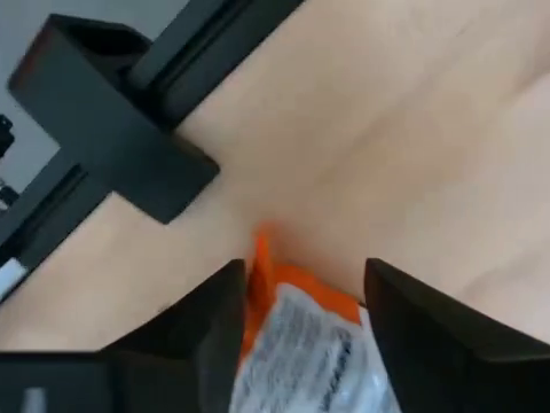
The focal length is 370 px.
> How much distance lies between the orange packet at pixel <305, 333> and the surface at <45, 285>, point to point?
Around 0.101 m, point to point.
> Check whether the distance from the camera to the surface at <518, 152> is below 0.05 m. Reply YES or NO.
NO
> distance from camera to the surface at <478, 262>?
I'd estimate 0.122 m.
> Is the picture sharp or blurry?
The picture is rather blurry, with soft edges and little fine detail.
> Which has the lower depth value, the orange packet at pixel <305, 333> or the surface at <227, 334>?
That would be the surface at <227, 334>.
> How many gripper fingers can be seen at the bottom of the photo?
Two gripper fingers can be seen.
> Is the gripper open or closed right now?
Open, around a packet
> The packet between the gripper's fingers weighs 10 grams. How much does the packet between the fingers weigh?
10 grams
